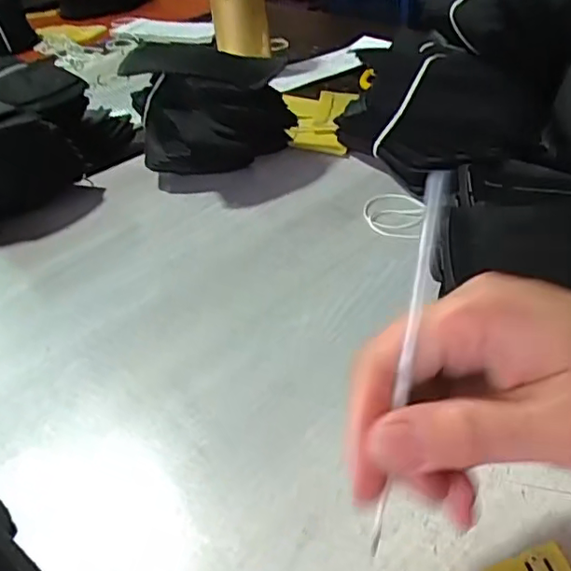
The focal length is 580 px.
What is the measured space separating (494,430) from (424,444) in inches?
0.84

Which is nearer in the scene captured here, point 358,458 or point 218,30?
point 358,458

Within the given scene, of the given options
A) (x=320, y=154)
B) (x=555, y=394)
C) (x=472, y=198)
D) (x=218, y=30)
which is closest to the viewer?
(x=555, y=394)

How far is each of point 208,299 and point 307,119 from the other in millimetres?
311

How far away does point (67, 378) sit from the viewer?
35.6 cm

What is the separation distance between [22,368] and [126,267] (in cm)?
11.2

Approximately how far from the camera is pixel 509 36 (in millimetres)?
501

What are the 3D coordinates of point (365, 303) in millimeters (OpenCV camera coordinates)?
(54, 12, 394)

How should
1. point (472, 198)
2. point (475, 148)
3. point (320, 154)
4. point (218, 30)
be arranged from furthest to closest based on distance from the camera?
point (218, 30) > point (320, 154) > point (475, 148) > point (472, 198)

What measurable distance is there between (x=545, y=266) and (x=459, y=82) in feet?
0.60

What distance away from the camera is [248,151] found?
50.8 centimetres

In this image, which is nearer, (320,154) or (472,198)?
(472,198)

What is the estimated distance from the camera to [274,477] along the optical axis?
0.956ft

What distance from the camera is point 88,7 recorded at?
116.8 cm

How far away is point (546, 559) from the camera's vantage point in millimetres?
241

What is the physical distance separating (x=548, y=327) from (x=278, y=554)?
0.516 feet

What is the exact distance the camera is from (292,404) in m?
0.33

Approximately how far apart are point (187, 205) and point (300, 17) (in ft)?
2.38

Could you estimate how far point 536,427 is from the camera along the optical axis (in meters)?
0.17

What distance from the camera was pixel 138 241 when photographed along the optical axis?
18.74 inches

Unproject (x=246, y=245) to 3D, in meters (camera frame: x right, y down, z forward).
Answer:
(-0.030, -0.031, 0.450)

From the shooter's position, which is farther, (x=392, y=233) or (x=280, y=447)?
(x=392, y=233)

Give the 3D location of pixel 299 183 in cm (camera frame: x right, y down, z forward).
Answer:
(1.2, -9.2, 52.5)
